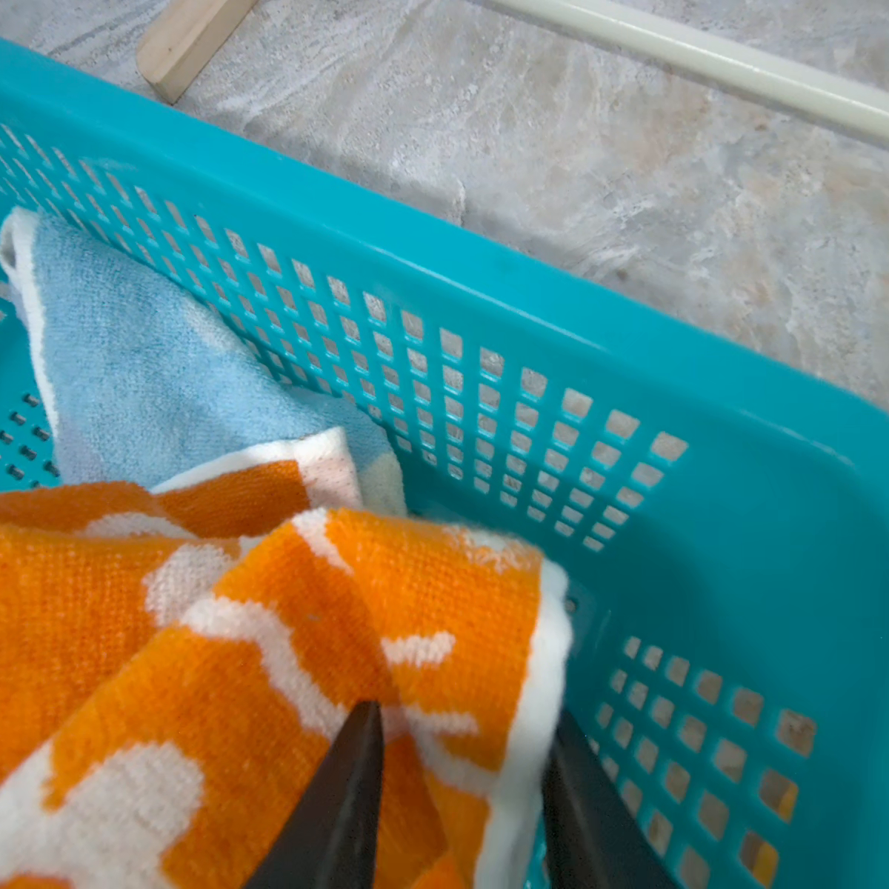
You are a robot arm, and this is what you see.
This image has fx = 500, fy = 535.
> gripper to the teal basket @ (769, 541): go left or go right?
right
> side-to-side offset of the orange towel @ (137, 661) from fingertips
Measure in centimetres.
left: 6.1
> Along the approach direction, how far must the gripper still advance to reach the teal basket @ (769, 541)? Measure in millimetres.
27
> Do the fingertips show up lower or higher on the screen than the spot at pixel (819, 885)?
higher
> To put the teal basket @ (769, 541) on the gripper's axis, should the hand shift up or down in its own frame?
up
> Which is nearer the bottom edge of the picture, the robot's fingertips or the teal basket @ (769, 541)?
the robot's fingertips
